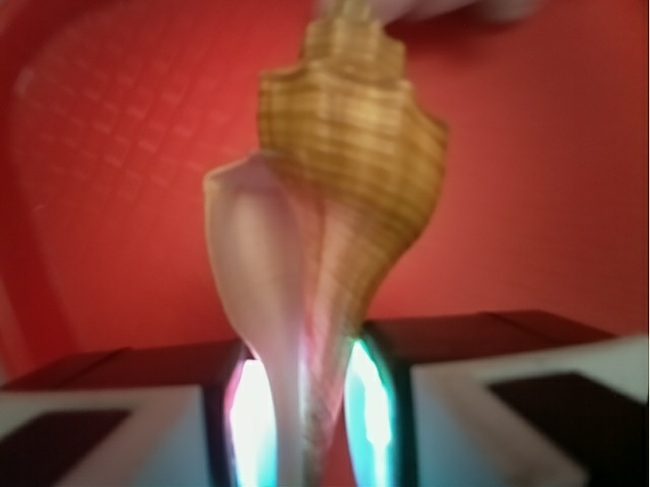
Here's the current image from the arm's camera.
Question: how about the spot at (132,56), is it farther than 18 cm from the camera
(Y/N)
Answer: N

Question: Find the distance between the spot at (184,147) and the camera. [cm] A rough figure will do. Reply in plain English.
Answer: The z-distance from the camera to the spot at (184,147) is 10 cm.

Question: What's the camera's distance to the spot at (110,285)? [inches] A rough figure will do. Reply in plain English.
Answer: The depth of the spot at (110,285) is 4 in.

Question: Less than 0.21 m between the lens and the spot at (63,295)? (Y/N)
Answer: Y

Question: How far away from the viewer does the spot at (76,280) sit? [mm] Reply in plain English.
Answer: The spot at (76,280) lies at roughly 99 mm from the camera.

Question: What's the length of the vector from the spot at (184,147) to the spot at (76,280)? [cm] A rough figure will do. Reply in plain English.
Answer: A string stretched from the spot at (184,147) to the spot at (76,280) would measure 5 cm.

